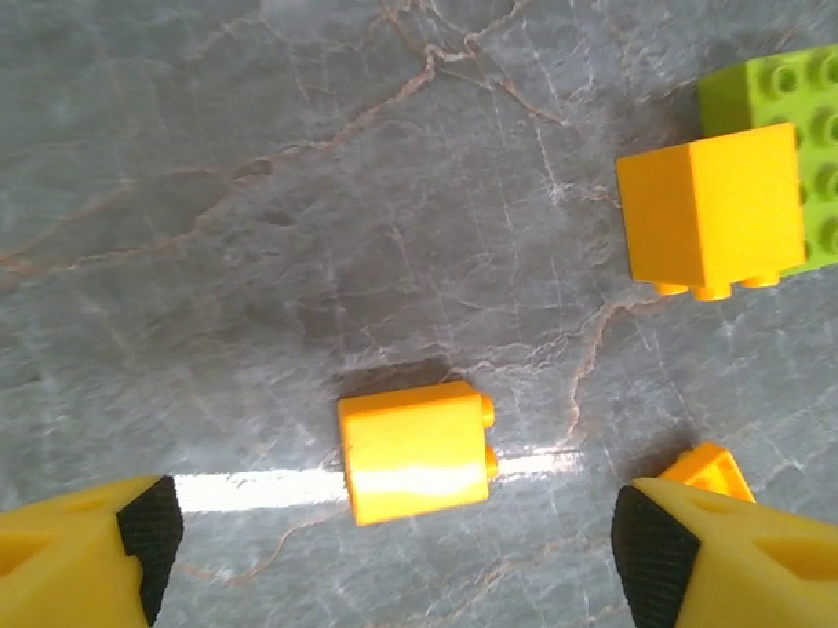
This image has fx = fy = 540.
From the camera's angle, does the orange lego @ <419, 456> head right if it's pushed away from the green lego @ <784, 87>? No
In a pixel editor, which arrow, right or left, would you hold to drag a marker placed on the orange lego @ <419, 456> over to the green lego @ <784, 87>? Right
For a loop over y counting down from height-1 in top-left-origin pixel coordinates, which is reached first, the orange lego @ <419, 456> or the green lego @ <784, 87>? The orange lego
